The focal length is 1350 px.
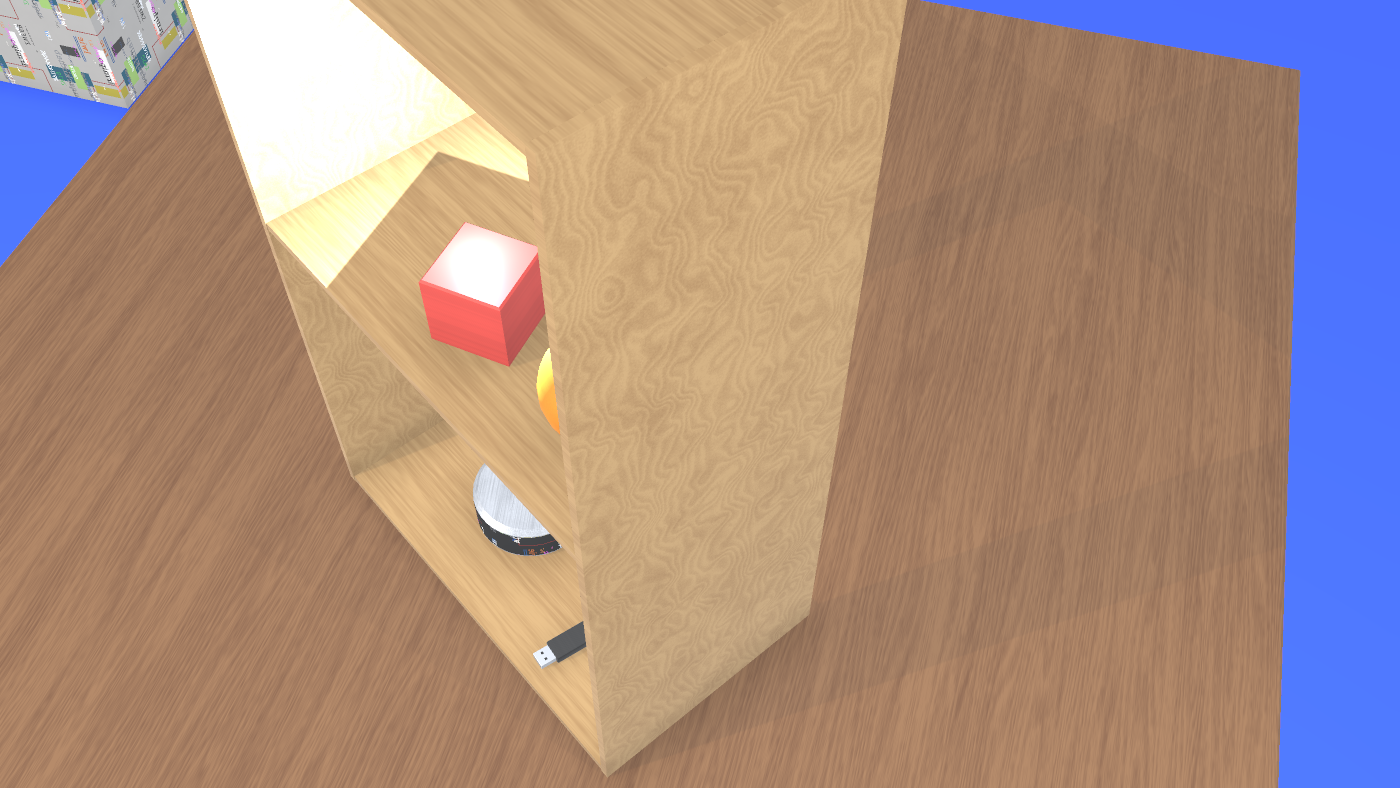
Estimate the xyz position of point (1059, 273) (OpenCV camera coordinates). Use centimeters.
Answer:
(31.6, -10.6, 118.5)

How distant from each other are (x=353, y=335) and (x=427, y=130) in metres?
0.163

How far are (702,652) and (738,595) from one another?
51 millimetres

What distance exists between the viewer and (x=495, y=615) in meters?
0.970

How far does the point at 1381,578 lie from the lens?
78.13 inches

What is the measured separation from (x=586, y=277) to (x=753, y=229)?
9.6 centimetres

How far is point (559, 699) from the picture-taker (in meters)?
0.932

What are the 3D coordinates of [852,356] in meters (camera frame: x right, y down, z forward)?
(0.127, -0.031, 1.126)

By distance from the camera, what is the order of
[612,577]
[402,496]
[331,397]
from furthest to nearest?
[402,496]
[331,397]
[612,577]

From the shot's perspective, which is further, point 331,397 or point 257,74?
point 331,397

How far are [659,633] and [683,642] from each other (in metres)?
0.041

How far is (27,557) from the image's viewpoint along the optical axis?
1002mm

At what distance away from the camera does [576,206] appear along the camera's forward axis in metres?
0.492

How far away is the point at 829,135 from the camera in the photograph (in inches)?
22.85

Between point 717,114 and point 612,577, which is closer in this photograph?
point 717,114

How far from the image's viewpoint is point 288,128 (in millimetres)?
786

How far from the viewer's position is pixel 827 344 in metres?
0.712

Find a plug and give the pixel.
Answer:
(562, 646)
